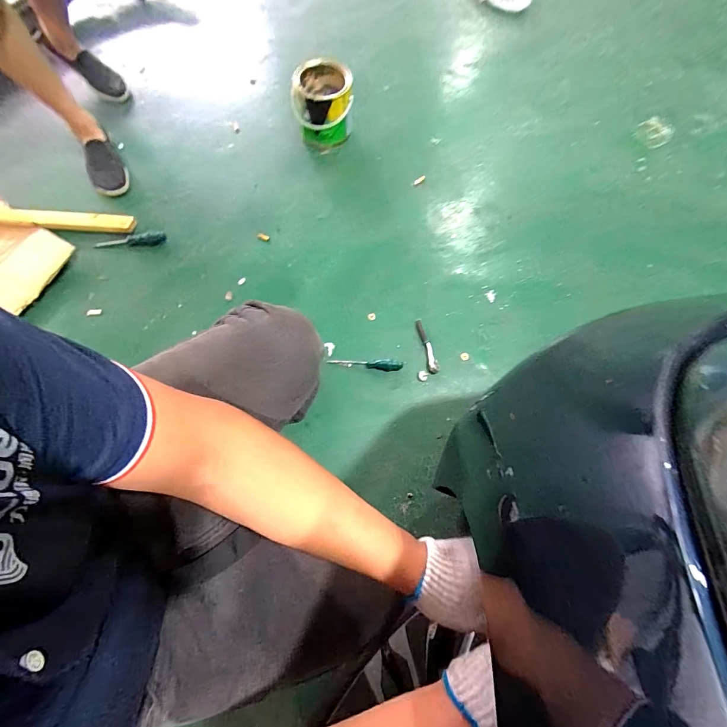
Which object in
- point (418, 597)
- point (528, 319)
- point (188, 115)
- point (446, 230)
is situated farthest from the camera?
point (188, 115)

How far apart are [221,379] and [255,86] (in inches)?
49.00

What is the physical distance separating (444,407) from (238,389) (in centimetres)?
58.0

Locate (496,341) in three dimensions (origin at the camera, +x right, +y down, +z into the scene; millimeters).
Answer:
(339, -55, 900)

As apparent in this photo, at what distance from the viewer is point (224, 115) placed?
110.6 centimetres

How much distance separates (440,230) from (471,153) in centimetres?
32.5

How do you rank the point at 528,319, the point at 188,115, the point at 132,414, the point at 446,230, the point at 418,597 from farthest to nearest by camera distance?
the point at 188,115 → the point at 446,230 → the point at 528,319 → the point at 418,597 → the point at 132,414

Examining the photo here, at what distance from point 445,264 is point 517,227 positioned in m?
0.25

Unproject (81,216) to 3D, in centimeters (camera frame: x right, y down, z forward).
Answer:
(-77.1, -40.1, 96.2)

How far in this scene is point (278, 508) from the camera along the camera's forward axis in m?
0.34

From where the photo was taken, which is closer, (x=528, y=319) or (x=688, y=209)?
(x=528, y=319)

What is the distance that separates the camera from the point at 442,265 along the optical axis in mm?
964

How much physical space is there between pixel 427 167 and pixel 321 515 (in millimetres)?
1096

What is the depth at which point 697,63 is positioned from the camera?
118.0 cm

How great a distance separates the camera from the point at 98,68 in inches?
42.04

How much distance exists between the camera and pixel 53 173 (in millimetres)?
1141

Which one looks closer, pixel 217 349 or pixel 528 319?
pixel 217 349

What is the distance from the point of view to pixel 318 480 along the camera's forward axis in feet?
1.17

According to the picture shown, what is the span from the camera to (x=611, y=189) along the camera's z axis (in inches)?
40.68

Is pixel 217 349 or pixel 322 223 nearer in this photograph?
pixel 217 349

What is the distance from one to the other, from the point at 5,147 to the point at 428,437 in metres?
1.61

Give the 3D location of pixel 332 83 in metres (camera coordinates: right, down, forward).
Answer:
(-0.087, -0.798, 1.002)

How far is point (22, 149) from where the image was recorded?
1123mm
